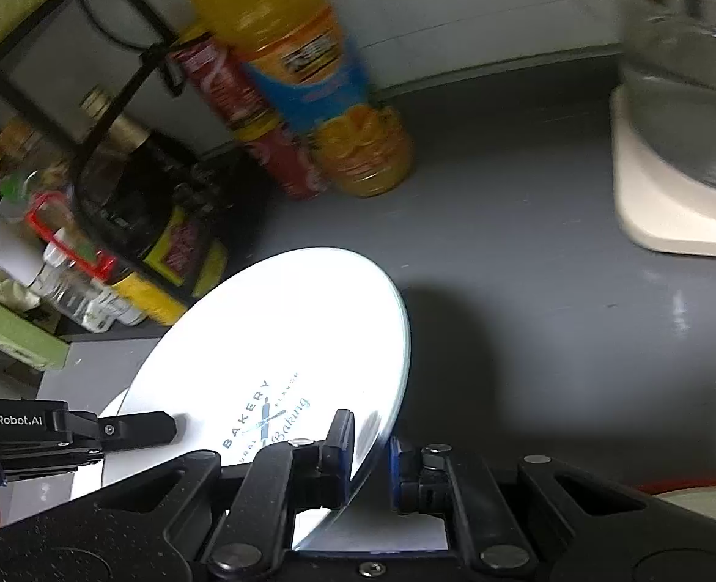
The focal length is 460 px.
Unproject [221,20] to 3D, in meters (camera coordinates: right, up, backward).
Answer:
(-0.093, 0.185, -0.262)

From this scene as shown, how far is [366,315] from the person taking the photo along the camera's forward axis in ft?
0.597

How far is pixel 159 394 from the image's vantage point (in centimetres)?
21.3

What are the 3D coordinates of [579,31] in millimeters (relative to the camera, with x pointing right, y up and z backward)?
(179, 217, -299)

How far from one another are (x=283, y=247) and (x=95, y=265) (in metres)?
0.175

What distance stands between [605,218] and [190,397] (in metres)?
0.283

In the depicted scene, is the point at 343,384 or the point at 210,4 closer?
the point at 343,384

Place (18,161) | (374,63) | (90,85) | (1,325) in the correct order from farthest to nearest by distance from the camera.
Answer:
(1,325)
(90,85)
(374,63)
(18,161)

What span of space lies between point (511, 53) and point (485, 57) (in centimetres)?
2.4

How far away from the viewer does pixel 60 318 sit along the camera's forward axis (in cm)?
58.6

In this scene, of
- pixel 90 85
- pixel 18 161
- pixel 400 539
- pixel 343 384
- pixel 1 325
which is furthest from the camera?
pixel 1 325

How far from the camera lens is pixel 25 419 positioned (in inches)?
5.90

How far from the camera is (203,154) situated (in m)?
0.471

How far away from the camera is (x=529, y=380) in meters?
0.255

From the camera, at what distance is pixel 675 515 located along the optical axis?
5.5 centimetres

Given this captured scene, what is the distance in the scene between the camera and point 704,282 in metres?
0.225

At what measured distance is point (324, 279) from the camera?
202 mm

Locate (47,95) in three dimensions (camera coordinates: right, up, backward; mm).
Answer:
(-377, 244, -423)

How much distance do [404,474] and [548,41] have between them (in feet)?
1.199

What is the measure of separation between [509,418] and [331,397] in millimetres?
126

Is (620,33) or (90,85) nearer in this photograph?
(620,33)

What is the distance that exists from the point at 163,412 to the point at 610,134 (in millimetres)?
364

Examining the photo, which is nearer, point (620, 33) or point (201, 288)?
point (620, 33)
